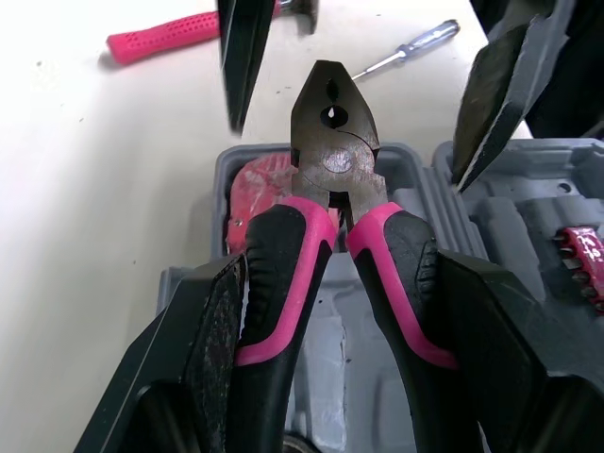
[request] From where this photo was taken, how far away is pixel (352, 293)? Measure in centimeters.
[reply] 18.2 cm from the camera.
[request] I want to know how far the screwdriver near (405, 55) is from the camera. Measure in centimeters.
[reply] I'd estimate 29.7 cm.
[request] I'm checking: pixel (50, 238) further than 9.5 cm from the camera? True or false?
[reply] true
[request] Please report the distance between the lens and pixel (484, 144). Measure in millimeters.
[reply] I'd estimate 111 mm.
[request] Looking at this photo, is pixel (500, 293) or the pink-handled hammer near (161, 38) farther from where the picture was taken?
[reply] It's the pink-handled hammer near (161, 38).
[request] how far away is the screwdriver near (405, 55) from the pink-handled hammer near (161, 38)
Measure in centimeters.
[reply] Straight line: 19.0 cm.
